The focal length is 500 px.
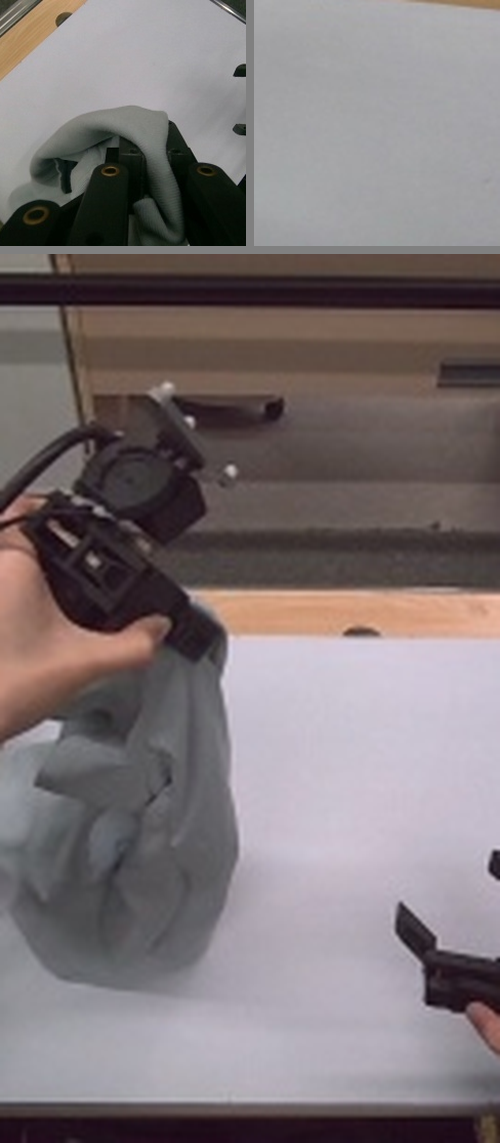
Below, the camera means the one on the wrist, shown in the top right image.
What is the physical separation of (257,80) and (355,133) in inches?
3.62

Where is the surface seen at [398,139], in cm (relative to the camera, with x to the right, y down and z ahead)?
(1.1, 0.9, 29.8)

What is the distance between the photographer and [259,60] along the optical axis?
374 mm

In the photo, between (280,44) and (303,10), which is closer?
(280,44)

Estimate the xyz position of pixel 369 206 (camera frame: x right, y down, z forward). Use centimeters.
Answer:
(-0.5, 4.0, 25.2)

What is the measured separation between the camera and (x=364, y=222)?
244 mm

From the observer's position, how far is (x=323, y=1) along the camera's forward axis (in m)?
0.471

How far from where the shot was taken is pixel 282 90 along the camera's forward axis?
1.113 feet

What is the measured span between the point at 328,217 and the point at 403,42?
0.195 meters

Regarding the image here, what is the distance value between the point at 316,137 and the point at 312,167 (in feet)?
0.088

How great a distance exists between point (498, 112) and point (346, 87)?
9.4 centimetres

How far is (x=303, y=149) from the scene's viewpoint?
0.287m

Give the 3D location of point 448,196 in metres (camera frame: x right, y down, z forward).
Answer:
(0.032, 0.035, 0.262)

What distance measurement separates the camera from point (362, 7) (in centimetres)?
45.7

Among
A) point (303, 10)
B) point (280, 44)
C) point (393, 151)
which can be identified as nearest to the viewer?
point (393, 151)

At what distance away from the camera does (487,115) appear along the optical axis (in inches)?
12.66

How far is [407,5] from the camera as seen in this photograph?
0.459 metres

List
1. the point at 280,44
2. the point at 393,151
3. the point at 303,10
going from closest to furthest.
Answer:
the point at 393,151
the point at 280,44
the point at 303,10

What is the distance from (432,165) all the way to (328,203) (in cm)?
6.2

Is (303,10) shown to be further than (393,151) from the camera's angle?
Yes

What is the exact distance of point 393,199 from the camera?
10.13 inches
